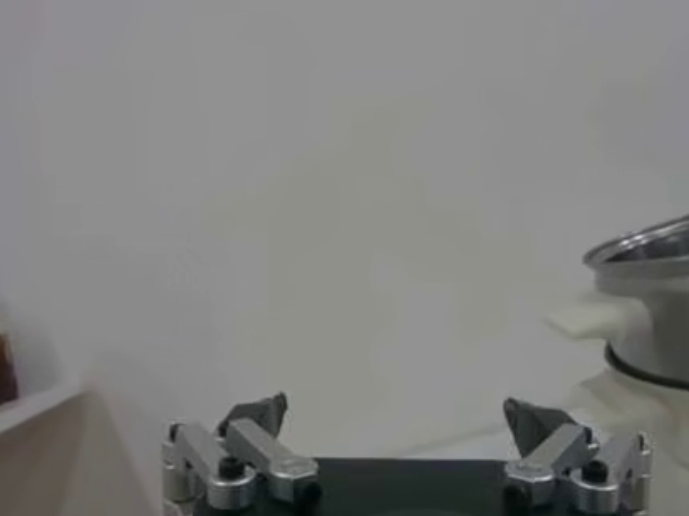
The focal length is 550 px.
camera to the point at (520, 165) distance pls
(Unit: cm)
67.4 cm

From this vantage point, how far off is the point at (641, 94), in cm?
65.2 cm

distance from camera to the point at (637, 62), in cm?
65.1 cm

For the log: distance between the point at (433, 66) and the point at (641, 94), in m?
0.255 m

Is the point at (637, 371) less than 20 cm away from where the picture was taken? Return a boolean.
false

